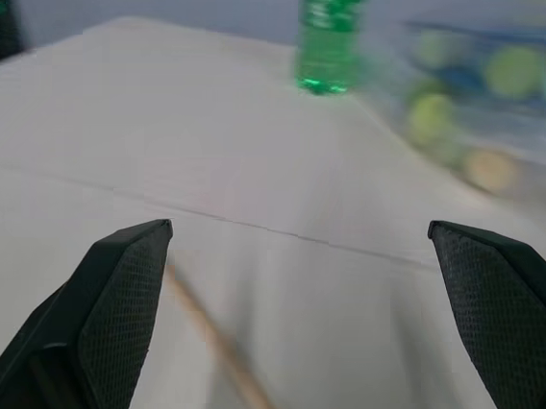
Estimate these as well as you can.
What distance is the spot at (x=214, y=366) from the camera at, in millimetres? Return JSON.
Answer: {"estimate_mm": 164}
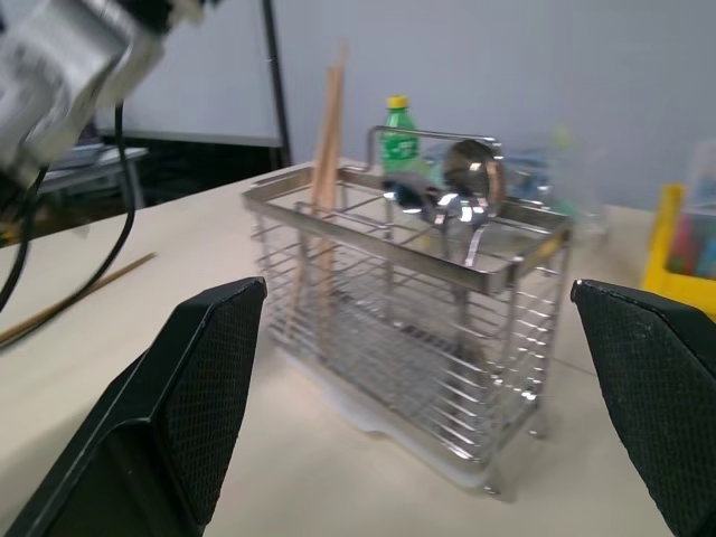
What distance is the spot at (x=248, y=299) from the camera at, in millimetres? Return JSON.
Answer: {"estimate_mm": 91}
